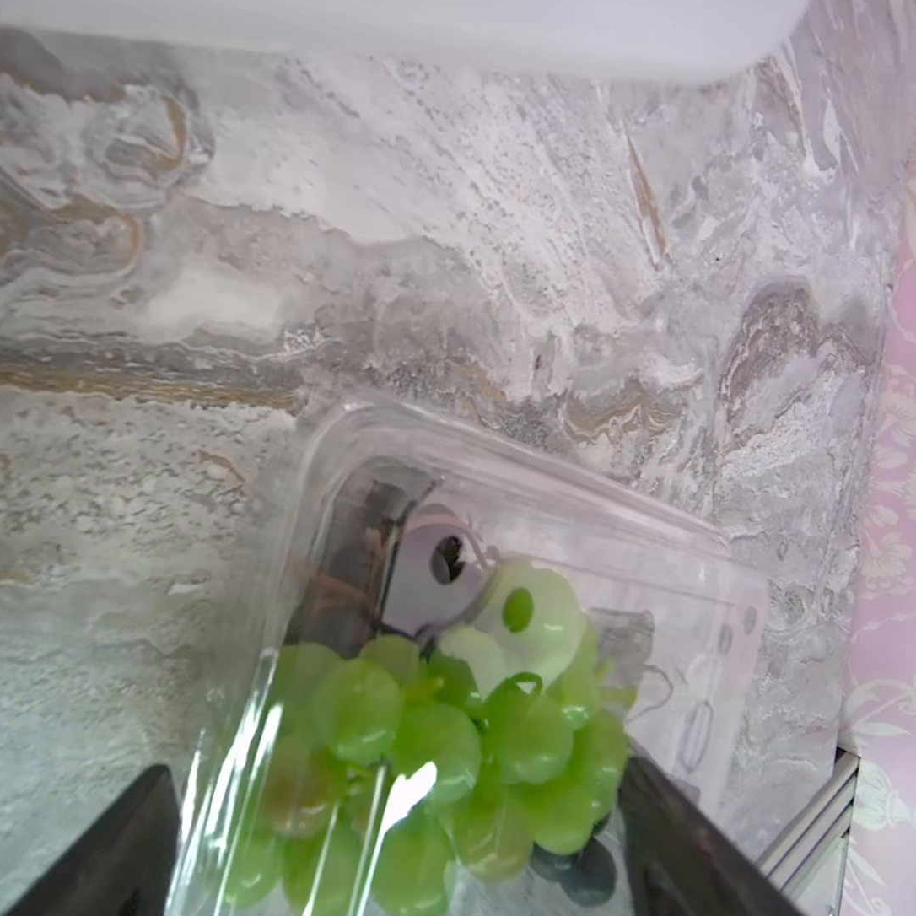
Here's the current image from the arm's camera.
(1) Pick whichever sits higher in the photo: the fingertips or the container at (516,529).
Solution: the container at (516,529)
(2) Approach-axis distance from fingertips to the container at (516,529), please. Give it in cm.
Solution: roughly 12.1 cm
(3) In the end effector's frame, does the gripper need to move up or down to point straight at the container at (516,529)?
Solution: down
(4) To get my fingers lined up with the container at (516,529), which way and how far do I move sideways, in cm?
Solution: 4.4 cm right
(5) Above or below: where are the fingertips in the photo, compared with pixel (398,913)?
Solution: above
